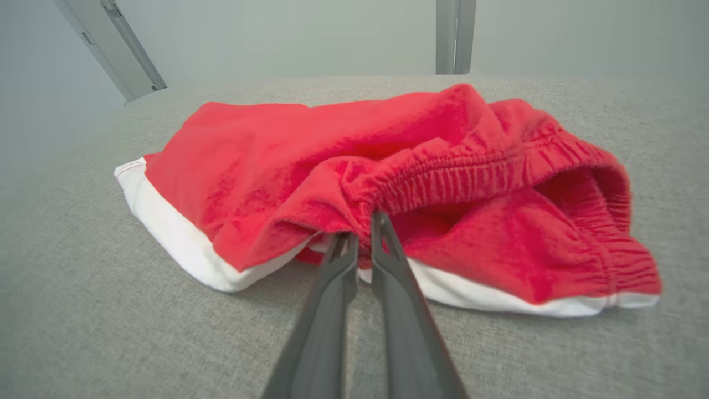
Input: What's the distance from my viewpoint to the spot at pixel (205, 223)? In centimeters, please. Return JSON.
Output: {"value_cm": 15.7}
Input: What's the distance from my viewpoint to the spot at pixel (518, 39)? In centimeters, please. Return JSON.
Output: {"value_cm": 47.3}
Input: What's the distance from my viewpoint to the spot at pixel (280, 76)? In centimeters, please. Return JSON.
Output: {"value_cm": 71.5}
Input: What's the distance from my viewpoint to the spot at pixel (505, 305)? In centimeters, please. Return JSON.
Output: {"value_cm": 10.8}
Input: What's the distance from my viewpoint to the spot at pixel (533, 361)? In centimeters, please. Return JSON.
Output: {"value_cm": 9.9}
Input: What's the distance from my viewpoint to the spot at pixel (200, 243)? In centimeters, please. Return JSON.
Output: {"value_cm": 16.0}
